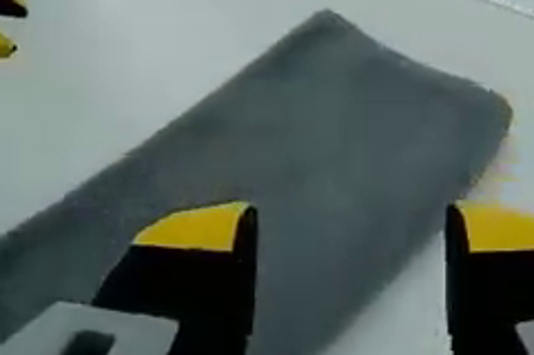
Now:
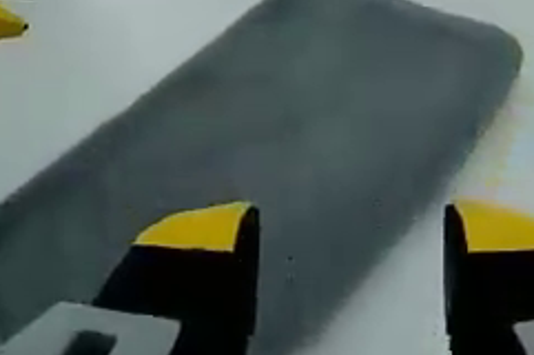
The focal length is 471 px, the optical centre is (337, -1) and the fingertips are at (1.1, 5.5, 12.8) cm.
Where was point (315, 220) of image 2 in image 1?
[312, 264]
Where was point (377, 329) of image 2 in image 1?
out of view
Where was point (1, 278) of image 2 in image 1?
[12, 305]
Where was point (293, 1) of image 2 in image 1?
[296, 56]
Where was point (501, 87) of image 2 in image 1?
[492, 145]
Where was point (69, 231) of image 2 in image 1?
[79, 266]
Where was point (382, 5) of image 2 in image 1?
[382, 62]
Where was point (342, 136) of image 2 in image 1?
[341, 186]
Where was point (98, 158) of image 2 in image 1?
[108, 196]
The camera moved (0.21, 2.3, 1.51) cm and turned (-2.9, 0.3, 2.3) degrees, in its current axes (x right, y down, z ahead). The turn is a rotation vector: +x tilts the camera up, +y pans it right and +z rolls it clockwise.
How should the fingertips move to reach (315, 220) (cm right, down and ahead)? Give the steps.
In image 1: (312, 264)
Lens distortion: too large to triangulate
Estimated depth ≈ 23.1 cm
Right of the camera ≈ -1.2 cm
Down from the camera ≈ 11.8 cm
Offset = (right, down, depth) - fingertips = (-1.2, 11.8, 23.1) - (1.1, 5.5, 12.8) = (-2.3, 6.3, 10.3) cm
Would the fingertips close on that exact spot? no
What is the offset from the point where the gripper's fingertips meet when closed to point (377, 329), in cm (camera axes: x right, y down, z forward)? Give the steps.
In image 1: out of view, so can't triangulate
Estimated depth ≈ 18.0 cm
Right of the camera ≈ 1.9 cm
Down from the camera ≈ 15.5 cm
Offset = (right, down, depth) - fingertips = (1.9, 15.5, 18.0) - (1.1, 5.5, 12.8) = (0.8, 10.0, 5.2) cm
Would the fingertips close on that exact spot? no
